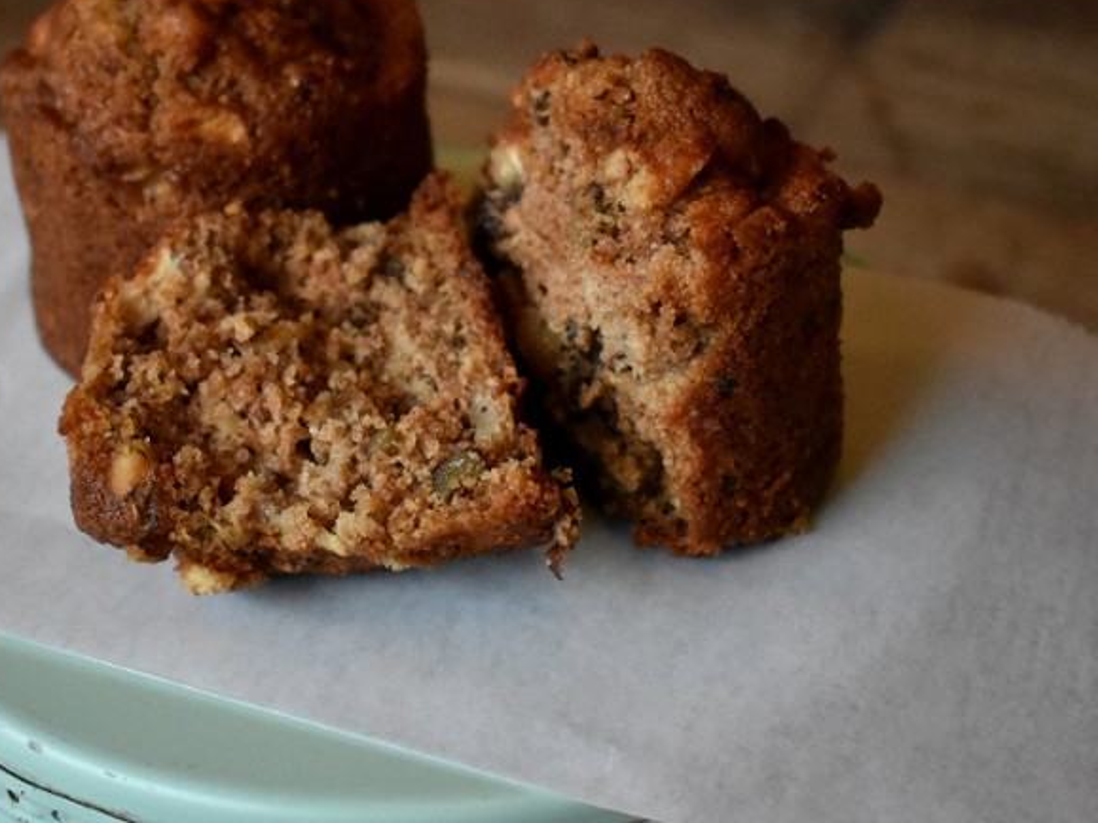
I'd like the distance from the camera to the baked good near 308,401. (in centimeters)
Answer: 31.7 centimeters
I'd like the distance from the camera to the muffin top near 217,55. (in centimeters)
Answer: 34.1 centimeters
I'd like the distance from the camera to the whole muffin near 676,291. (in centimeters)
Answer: 30.9 centimeters
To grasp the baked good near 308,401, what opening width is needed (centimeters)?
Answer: 5.7 centimeters
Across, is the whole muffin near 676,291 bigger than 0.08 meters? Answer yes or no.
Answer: No
